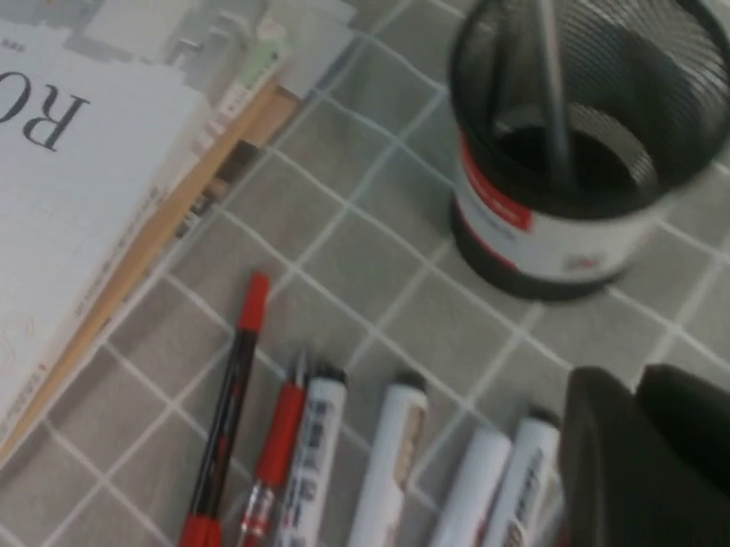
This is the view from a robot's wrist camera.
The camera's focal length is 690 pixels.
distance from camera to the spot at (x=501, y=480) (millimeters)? approximately 269mm
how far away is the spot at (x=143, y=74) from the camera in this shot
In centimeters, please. approximately 31.9cm
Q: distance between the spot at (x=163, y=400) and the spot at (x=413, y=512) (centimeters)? approximately 11.3cm
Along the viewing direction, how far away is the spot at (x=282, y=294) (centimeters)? approximately 30.5cm
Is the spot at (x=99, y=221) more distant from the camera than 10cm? yes
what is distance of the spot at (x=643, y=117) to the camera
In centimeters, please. approximately 26.0cm
